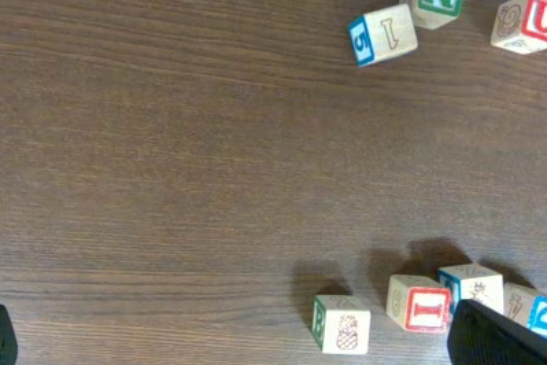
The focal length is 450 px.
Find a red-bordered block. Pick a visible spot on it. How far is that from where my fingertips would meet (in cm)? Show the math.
Where the fingertips would meet: pixel (231, 328), depth ≈ 9.5 cm
Red-bordered block: pixel (428, 305), depth ≈ 29.7 cm
Forward = object depth − fingertip depth = 29.7 − 9.5 = 20.2 cm
Right of the fingertips ≈ 13.0 cm
Down from the fingertips ≈ 5.7 cm
Straight-line distance = √(forward² + right² + down²) = √(20.2² + 13.0² + 5.7²) = 24.7 cm
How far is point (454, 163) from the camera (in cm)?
32.6
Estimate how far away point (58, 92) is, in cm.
29.8
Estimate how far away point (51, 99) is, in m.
0.298
